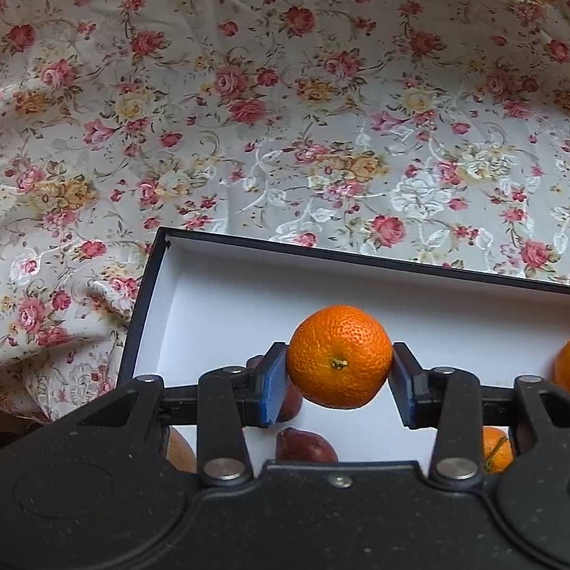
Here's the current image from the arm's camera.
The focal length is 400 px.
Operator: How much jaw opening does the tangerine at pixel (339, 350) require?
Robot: 3.7 centimeters
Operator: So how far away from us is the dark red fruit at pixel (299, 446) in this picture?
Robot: 20.6 centimeters
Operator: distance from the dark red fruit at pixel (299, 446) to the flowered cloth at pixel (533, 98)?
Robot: 35.3 centimeters
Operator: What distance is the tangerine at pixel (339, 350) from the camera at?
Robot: 13.3 centimeters
